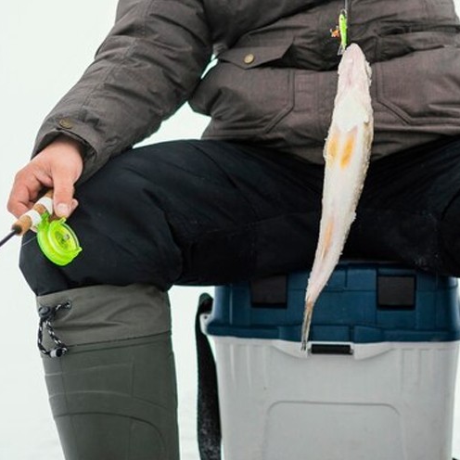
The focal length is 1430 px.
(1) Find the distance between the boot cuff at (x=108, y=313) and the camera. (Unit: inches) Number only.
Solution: 65.3
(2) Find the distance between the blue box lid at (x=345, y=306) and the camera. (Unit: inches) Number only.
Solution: 74.9
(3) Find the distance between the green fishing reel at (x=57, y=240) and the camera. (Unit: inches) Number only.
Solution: 63.9
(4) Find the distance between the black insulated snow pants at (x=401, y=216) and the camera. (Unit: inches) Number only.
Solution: 71.8
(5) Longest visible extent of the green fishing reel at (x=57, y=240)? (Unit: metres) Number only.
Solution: 0.063
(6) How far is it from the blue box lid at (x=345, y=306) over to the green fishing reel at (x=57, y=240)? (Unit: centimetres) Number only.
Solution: 44.2
